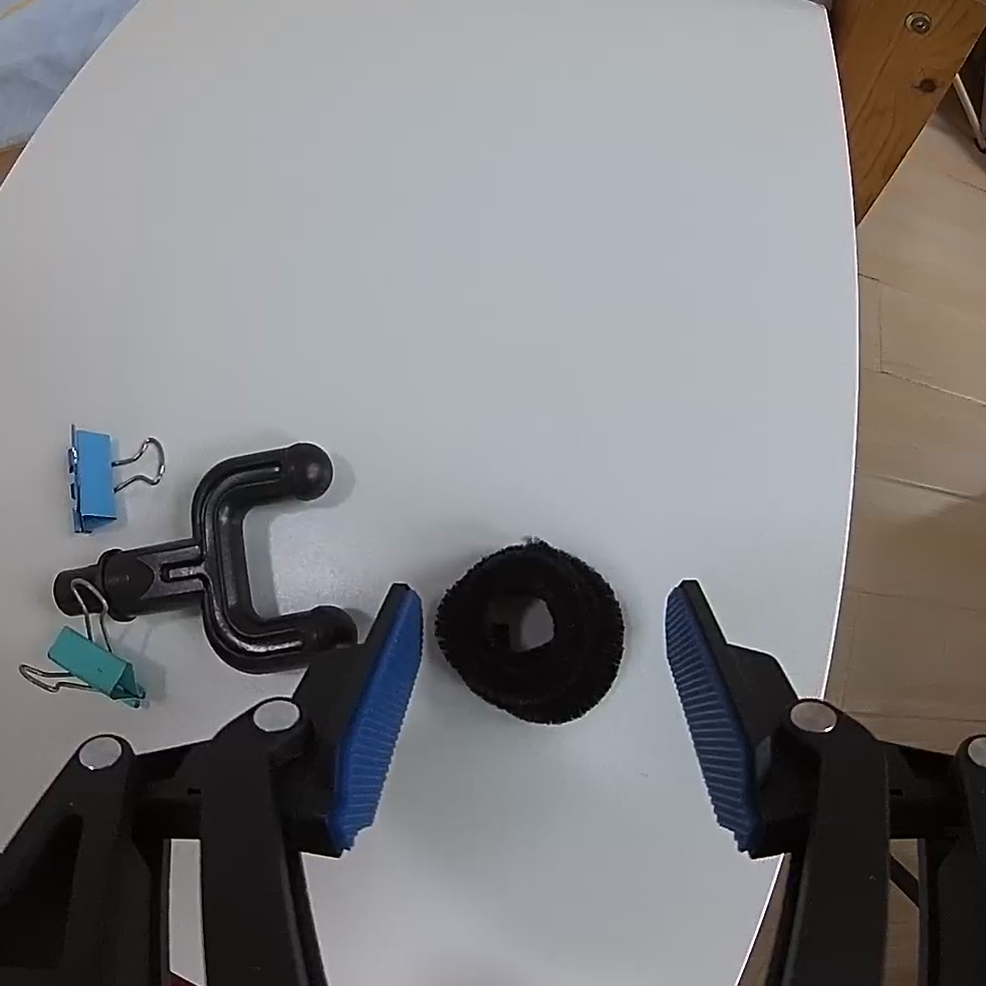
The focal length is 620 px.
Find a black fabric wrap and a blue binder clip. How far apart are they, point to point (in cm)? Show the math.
Black fabric wrap: pixel (553, 682), depth ≈ 11.5 cm
Blue binder clip: pixel (90, 668), depth ≈ 11.6 cm
Offset in the image plane ≈ 11.4 cm
Depth offset = 11.6 - 11.5 = 0.1 cm
Distance = sqrt(offset in the image plane^2 + depth offset^2) = sqrt(11.4^2 + 0.1^2) = 11.4 cm
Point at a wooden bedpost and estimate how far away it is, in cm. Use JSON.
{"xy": [911, 11], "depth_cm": 18.5}
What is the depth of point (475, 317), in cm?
15.1
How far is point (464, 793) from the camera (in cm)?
12.0
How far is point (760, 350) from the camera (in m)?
0.147
